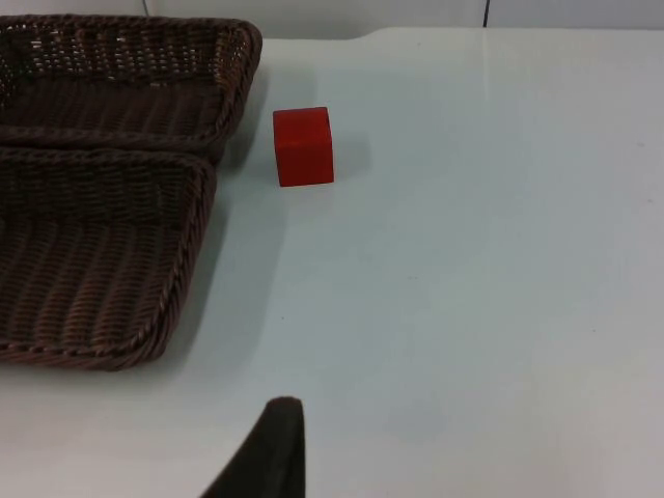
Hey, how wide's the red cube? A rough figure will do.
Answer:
5 centimeters, roughly.
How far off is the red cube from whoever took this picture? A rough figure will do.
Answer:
The depth is 54 centimeters.
